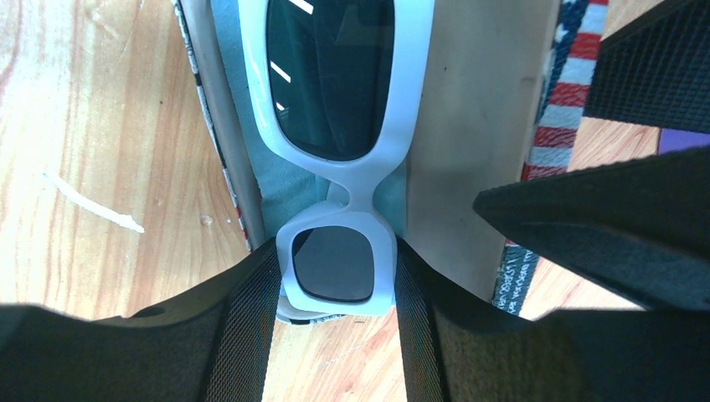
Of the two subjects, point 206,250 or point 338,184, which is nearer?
point 338,184

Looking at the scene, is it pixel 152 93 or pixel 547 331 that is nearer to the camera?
pixel 547 331

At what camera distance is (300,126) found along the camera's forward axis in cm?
10.2

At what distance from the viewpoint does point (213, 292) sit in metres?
0.088

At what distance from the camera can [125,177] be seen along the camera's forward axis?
11.9 centimetres

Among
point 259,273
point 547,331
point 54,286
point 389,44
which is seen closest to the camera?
point 547,331

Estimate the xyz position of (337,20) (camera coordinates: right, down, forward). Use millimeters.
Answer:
(-3, -43, 87)

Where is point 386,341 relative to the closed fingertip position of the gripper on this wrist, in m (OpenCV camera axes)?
(0.028, 0.073, 0.085)

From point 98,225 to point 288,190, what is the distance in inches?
2.68

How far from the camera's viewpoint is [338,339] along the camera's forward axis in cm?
21.4

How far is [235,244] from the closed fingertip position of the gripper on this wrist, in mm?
42

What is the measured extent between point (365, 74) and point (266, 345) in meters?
0.087

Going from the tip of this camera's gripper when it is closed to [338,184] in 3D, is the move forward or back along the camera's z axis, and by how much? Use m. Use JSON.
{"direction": "back", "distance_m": 0.034}

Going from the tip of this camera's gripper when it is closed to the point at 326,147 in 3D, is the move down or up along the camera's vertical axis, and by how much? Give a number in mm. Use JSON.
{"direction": "up", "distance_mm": 34}

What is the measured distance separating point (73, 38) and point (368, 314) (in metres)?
0.124

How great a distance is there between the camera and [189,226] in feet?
0.450

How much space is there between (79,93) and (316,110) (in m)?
0.068

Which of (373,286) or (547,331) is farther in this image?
(373,286)

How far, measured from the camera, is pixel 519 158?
83 mm

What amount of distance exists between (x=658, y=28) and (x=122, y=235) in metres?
0.158

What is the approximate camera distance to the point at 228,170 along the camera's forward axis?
11.9cm

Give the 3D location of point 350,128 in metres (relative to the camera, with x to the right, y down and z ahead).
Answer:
(0.000, -0.020, 0.102)

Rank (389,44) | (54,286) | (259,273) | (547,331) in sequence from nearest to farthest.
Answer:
(547,331) → (389,44) → (259,273) → (54,286)

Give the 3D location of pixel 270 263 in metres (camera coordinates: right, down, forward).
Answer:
(-0.027, 0.021, 0.119)

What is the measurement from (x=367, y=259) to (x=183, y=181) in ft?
0.231

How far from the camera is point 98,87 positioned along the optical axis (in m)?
0.102

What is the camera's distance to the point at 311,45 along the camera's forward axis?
0.298 ft
